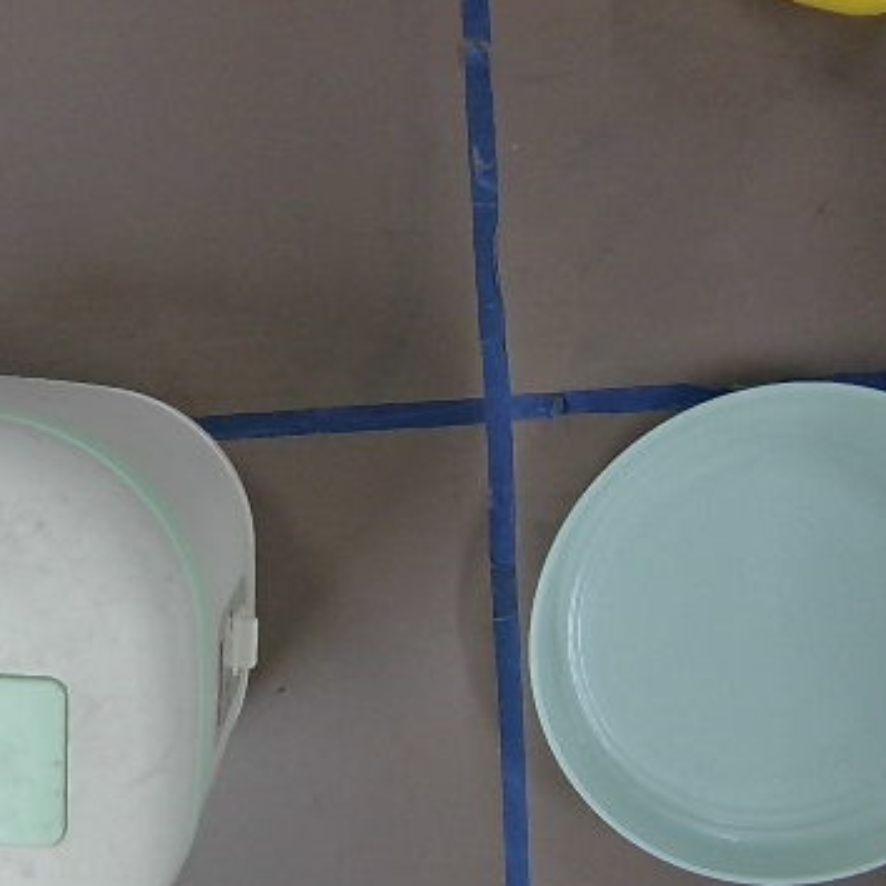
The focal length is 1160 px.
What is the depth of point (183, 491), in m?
0.346
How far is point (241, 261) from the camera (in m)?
0.443
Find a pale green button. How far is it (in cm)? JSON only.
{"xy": [11, 714], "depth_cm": 28.6}
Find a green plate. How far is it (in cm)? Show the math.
Location: (797, 611)
Edge pixels: (794, 384), (794, 882)
Span in pixels = 882 - 384 = 498 px
Actual span ≈ 20.2 cm
Depth = focal length * actual span / span in pixels = 1160 * 20.2 / 498 = 47.1 cm
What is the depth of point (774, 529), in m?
0.450
